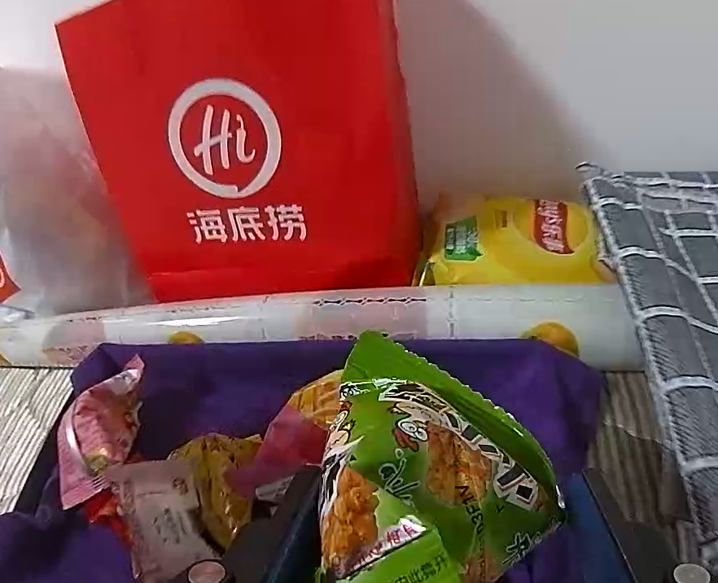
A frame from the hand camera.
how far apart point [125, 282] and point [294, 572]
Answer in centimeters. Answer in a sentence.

The straight-line distance between point [125, 282] and point [294, 572] is 40.9 centimeters.

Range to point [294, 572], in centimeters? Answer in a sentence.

Looking through the camera, point [294, 572] is about 7.9 centimeters away.

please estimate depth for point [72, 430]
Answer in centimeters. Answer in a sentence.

The distance between the lens and point [72, 430] is 26.0 centimeters.

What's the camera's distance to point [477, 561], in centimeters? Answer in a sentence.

Measured from the camera, point [477, 561] is 8.6 centimeters away.

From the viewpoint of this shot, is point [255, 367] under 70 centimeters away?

Yes.

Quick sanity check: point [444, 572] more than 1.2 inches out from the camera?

Yes.

